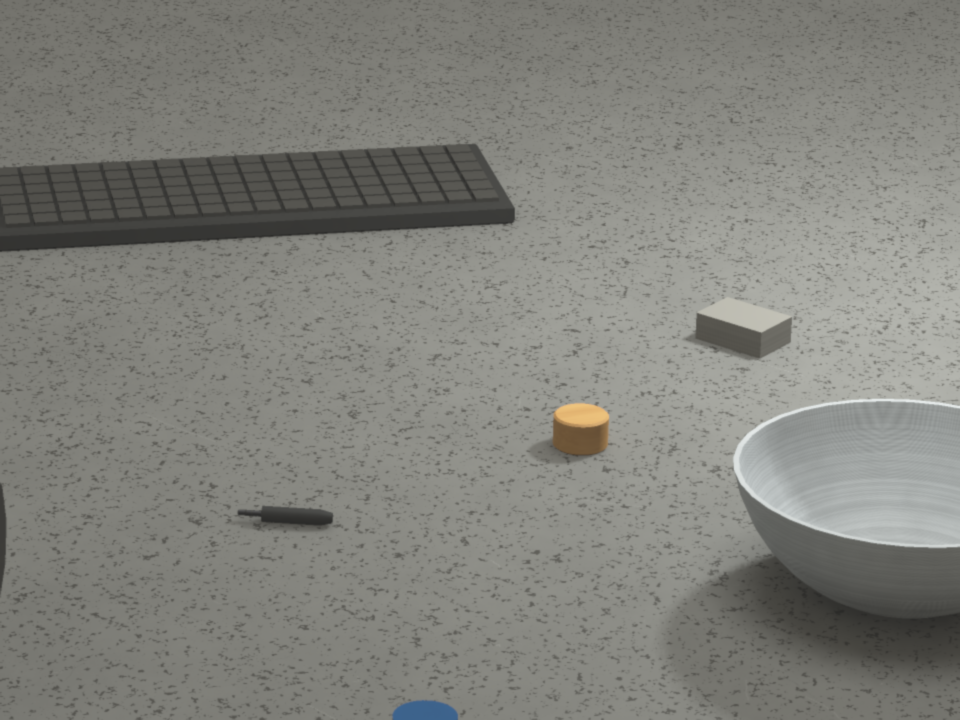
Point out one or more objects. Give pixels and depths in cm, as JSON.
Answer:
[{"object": "block", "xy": [743, 327], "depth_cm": 225.9}, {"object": "plug", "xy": [290, 515], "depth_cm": 201.9}]

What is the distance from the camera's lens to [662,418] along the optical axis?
217.0cm

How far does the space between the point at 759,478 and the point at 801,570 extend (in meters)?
0.089

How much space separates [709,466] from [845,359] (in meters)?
0.191

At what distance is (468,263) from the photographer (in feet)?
7.870

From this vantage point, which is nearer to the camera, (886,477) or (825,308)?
(886,477)

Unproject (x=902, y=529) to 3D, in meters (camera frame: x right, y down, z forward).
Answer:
(0.239, 0.096, 2.016)

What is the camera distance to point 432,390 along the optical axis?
2202 millimetres

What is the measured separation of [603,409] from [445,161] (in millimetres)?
447

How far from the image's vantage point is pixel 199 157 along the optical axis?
2.530 metres

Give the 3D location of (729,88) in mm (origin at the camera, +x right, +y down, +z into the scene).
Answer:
(192, -209, 2745)

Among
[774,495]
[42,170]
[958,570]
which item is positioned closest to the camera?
[958,570]

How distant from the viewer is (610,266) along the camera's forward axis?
2399mm

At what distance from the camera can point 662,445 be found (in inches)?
84.00

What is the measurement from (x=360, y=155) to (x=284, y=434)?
1.465 ft

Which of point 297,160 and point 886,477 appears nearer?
point 886,477

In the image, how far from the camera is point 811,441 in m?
2.019

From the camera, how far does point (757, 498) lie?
1.906m
